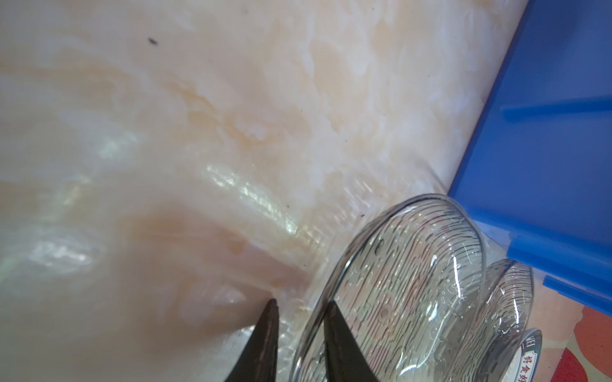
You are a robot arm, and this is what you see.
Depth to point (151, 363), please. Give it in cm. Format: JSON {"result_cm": 7.7}
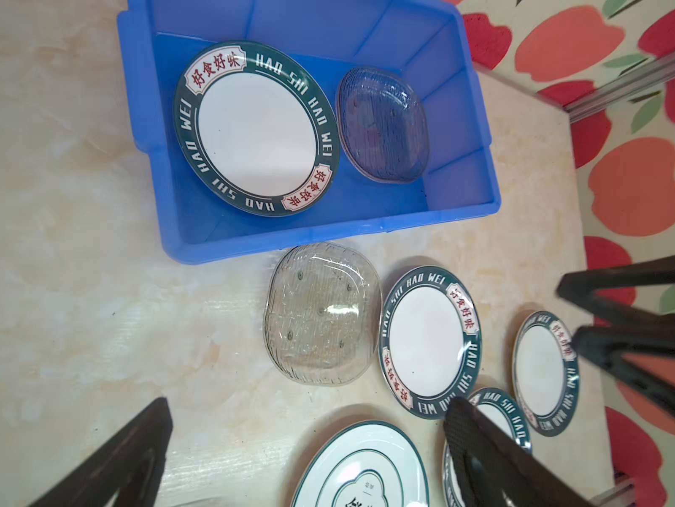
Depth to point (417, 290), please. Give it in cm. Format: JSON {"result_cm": 40.1}
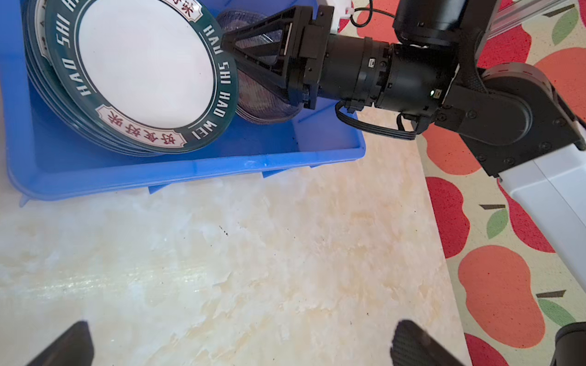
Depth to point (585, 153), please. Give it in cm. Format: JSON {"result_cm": 25.2}
